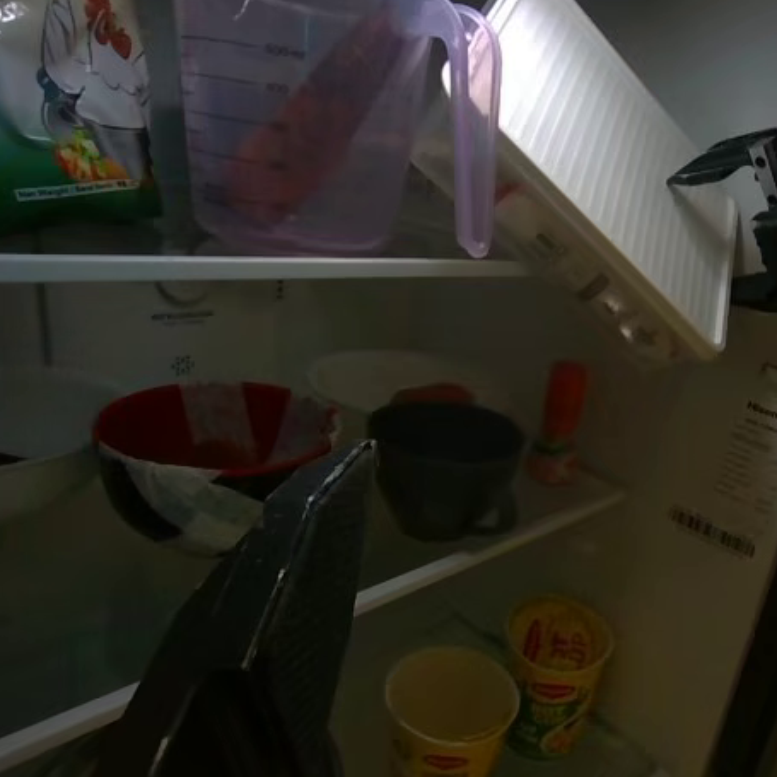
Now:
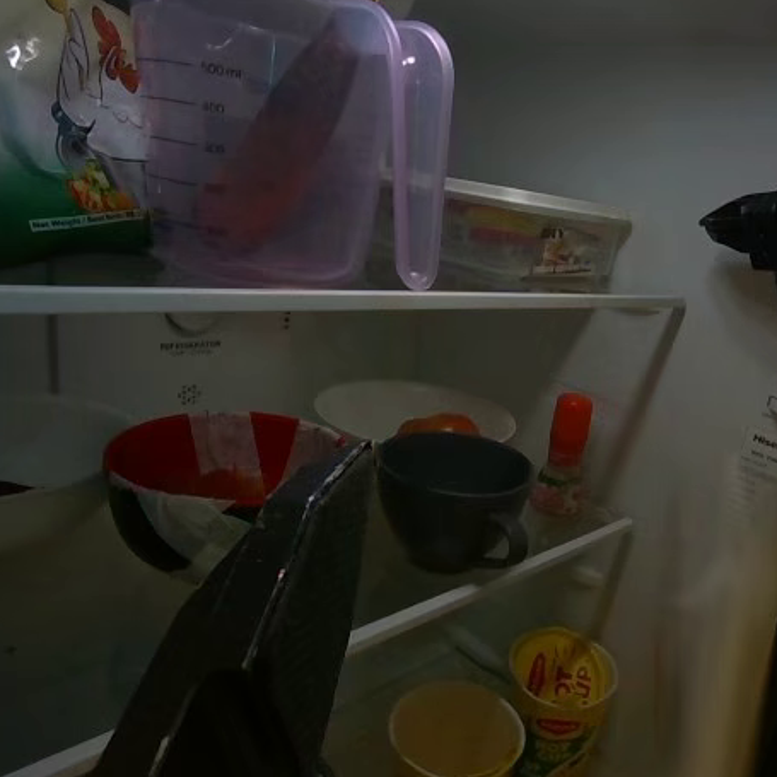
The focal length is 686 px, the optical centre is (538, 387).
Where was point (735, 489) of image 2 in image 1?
[727, 458]
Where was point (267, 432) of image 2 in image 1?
[258, 403]
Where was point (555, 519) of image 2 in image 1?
[549, 489]
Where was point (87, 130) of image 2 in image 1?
[76, 97]
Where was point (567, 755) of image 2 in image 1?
[561, 718]
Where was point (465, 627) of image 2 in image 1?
[459, 592]
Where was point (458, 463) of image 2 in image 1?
[452, 433]
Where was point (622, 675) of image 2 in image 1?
[615, 640]
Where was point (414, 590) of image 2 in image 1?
[409, 558]
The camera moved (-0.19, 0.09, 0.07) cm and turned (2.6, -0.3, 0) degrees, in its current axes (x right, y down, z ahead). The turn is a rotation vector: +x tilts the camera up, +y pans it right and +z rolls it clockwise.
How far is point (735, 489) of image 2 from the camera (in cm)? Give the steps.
Match in image 1: (727, 458)
Lens distortion: small
With the camera's turn undone = (727, 458) rotated by (-2.6, 0.3, 0) degrees = (732, 490)
Disparity in x = 732 - 735 = -3 px, too small to triangulate
Estimated depth ~ 47.2 cm
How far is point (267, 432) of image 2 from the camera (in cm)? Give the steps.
Match in image 1: (258, 403)
Lens distortion: small
With the camera's turn undone = (258, 403) rotated by (-2.6, 0.3, 0) degrees = (262, 434)
Disparity in x = 262 - 267 = -5 px, too small to triangulate
Estimated depth ~ 42.9 cm
